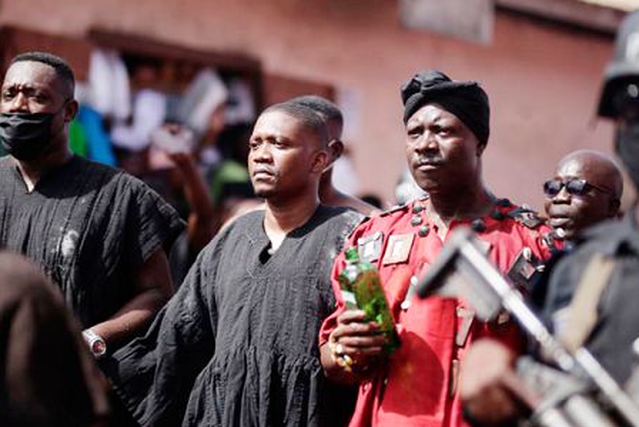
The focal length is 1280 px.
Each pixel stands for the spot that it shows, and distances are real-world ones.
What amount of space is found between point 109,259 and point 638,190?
2.91 metres

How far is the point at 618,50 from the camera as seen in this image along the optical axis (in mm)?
3146

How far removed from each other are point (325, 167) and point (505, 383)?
9.08 feet

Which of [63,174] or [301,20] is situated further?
[301,20]

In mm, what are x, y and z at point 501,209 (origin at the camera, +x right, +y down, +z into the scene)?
(666, -16, 4711)

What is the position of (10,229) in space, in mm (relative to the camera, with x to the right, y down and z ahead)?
(-1332, 68, 5495)

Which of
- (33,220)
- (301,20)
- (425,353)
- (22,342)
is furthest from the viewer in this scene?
(301,20)

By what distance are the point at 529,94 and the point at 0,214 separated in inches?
404

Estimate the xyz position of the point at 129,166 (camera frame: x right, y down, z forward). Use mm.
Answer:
(-1589, -393, 10656)

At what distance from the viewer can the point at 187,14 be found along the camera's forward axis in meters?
11.2

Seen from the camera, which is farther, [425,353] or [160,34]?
[160,34]

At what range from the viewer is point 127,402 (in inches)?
218

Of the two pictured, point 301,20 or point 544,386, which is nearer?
point 544,386

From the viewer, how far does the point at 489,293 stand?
3154 mm

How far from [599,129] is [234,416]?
1184 centimetres

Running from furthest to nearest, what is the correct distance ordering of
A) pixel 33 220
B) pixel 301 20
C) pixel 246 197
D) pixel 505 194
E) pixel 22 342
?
pixel 505 194 > pixel 301 20 > pixel 246 197 > pixel 33 220 > pixel 22 342

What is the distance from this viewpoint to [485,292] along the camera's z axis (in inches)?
125

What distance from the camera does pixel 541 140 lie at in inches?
597

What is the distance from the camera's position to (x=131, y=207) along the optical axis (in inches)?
220

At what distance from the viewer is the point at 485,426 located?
3.13m

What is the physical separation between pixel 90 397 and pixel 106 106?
778cm

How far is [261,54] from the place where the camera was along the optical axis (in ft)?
38.9

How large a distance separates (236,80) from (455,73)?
10.7 feet
